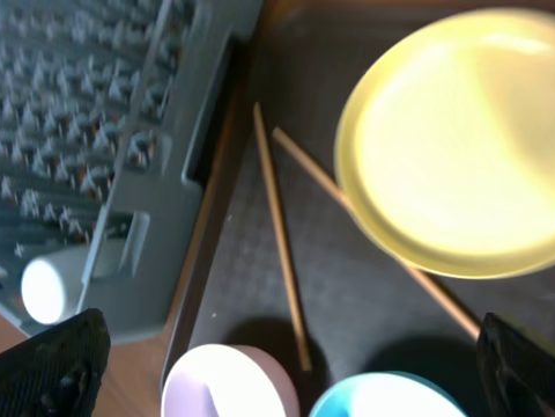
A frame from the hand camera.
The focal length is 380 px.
Euclidean the surface at <520, 309>–the surface at <302, 363> = 17 cm.
the surface at <343, 122> to the surface at <2, 334> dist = 54 cm.
the surface at <111, 87> camera depth = 44 cm.
line length the surface at <155, 250> to the surface at <111, 87> = 21 cm.
proximity winner the surface at <343, 122> vs the surface at <155, 250> = The surface at <343, 122>.
measured depth of the surface at <2, 334> = 52 cm.
depth reading for the surface at <330, 298> = 31 cm.
distance camera to the surface at <302, 363> = 31 cm.
